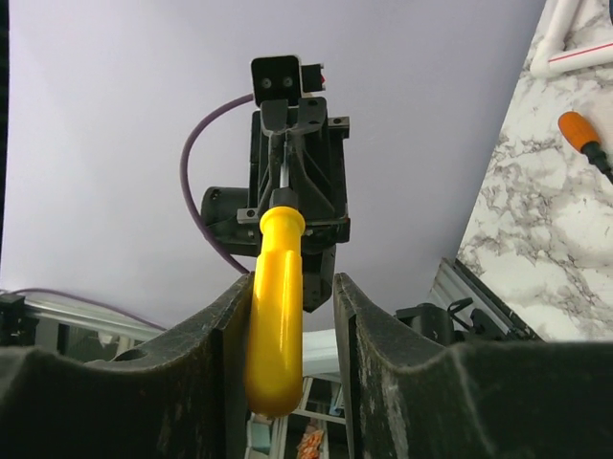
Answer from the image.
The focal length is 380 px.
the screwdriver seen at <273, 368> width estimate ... 0.6 in
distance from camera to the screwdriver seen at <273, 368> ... 4.0 in
